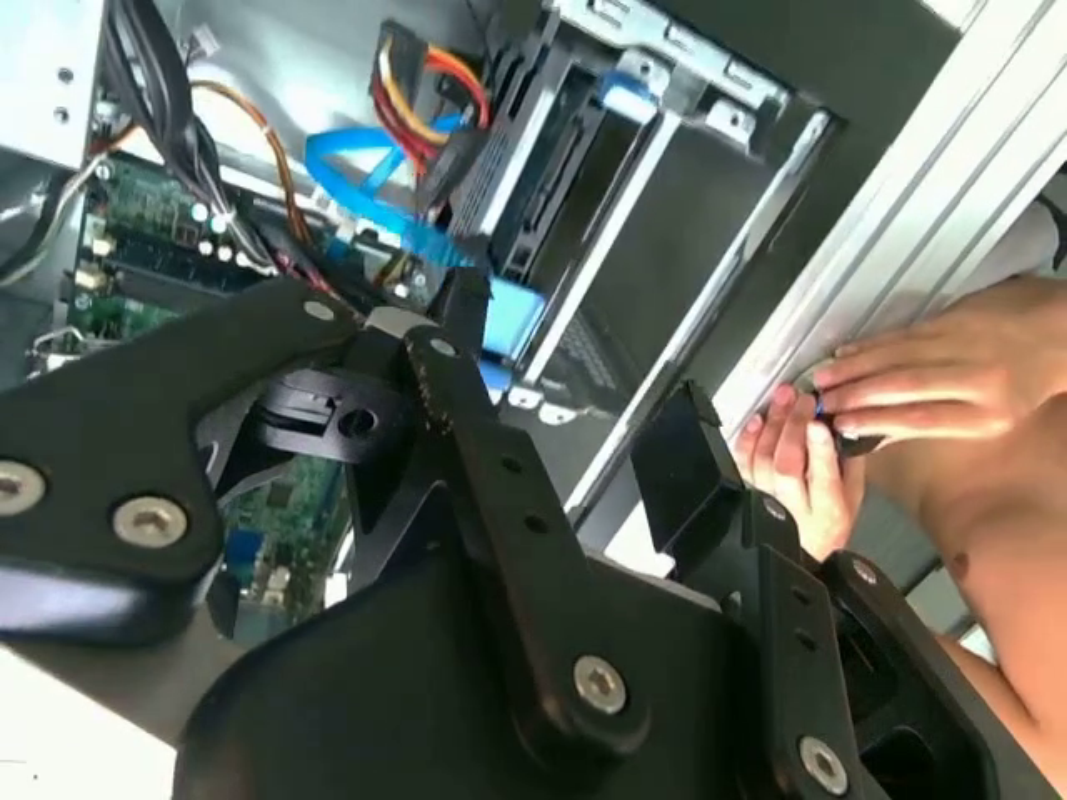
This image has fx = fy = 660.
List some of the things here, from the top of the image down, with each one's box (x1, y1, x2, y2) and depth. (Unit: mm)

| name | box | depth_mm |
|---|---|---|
| black cable bundle | [103, 0, 273, 267] | 199 |
| blue flat cable | [305, 115, 472, 267] | 188 |
| green circuit board | [95, 158, 205, 247] | 317 |
| black cable bundle | [0, 173, 67, 287] | 314 |
| green circuit board | [67, 290, 177, 340] | 343 |
| green circuit board | [223, 457, 350, 623] | 451 |

